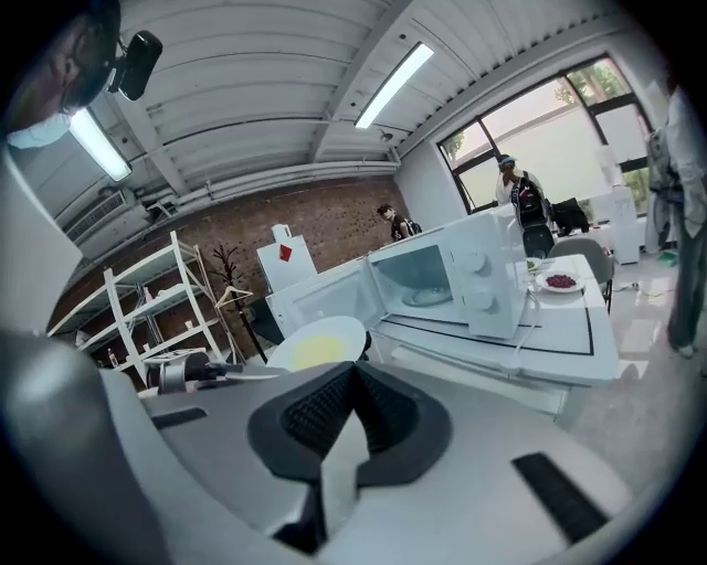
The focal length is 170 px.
camera depth of the microwave located at x=452, y=275 = 0.31 m
deeper object, the point at x=286, y=184 vs the point at x=348, y=172 = the point at x=348, y=172
lens-to-point at x=367, y=217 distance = 2.78 m
the point at x=443, y=163 camera distance = 2.30 m
proximity winner the point at x=452, y=244 vs the point at x=213, y=292 = the point at x=452, y=244
